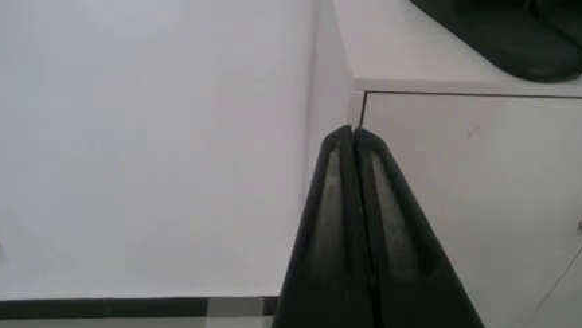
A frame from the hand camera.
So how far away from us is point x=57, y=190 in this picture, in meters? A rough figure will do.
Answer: 0.70 meters
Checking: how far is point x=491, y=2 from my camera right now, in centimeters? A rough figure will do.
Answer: 35 centimeters
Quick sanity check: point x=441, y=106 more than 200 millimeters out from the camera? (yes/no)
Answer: Yes
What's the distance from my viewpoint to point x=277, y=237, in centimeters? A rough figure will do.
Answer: 78 centimeters
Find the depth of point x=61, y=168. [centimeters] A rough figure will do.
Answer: 67 centimeters
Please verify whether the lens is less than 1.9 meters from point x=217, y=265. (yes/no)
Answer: Yes
